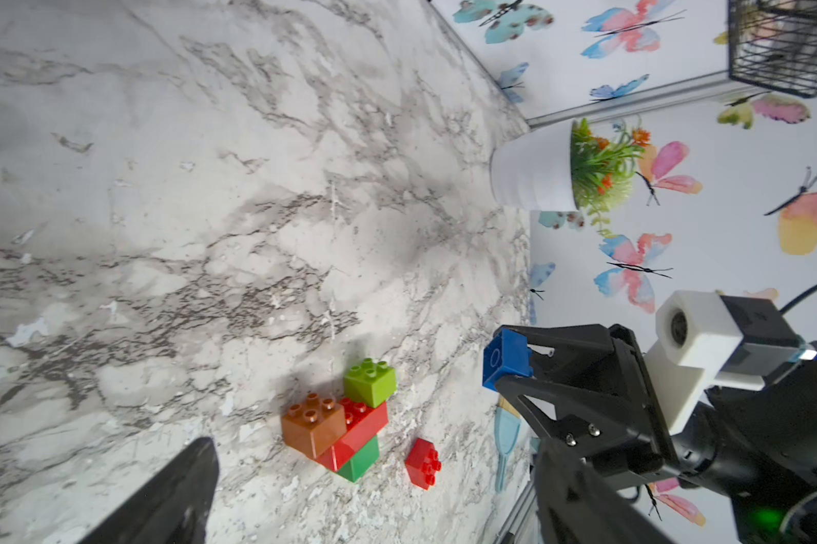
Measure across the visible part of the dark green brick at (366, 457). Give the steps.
Actual size ≈ 3.3 cm
Opposite edges: (345, 478), (379, 446)
Apparent size = √((379 - 345)² + (478 - 446)²) = 47 px
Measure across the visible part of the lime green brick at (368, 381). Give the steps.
Actual size ≈ 4.3 cm
Opposite edges: (346, 373), (395, 391)
Apparent size = √((395 - 346)² + (391 - 373)²) = 52 px
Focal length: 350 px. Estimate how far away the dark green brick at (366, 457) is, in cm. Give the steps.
Distance from the camera = focal length × actual size / apparent size = 350 × 3.3 / 47 = 24.6 cm
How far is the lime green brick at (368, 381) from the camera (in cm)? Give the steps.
Distance from the camera = focal length × actual size / apparent size = 350 × 4.3 / 52 = 28.9 cm
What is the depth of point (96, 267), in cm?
16.4
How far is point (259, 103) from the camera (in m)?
0.232
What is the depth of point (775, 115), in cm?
56.9
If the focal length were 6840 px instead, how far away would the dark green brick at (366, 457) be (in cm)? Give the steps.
Distance from the camera = focal length × actual size / apparent size = 6840 × 3.3 / 47 = 480.3 cm
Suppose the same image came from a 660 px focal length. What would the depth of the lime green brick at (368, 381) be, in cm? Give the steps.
Distance from the camera = focal length × actual size / apparent size = 660 × 4.3 / 52 = 54.6 cm
